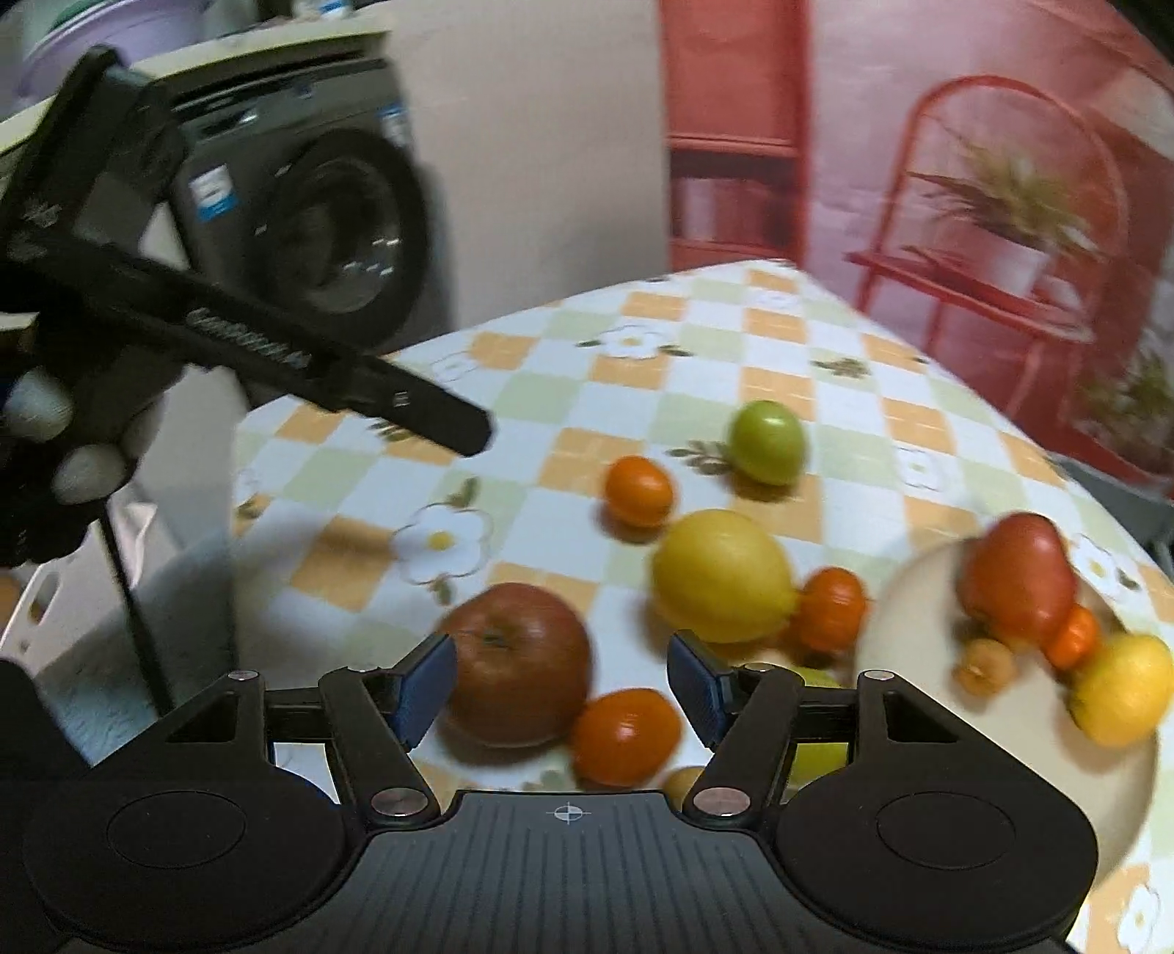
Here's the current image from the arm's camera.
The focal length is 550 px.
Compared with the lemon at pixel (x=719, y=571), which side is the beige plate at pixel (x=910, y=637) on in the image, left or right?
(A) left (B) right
(B)
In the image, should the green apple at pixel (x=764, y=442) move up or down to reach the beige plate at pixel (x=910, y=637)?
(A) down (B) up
(A)
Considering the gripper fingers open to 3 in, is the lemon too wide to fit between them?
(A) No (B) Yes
(A)
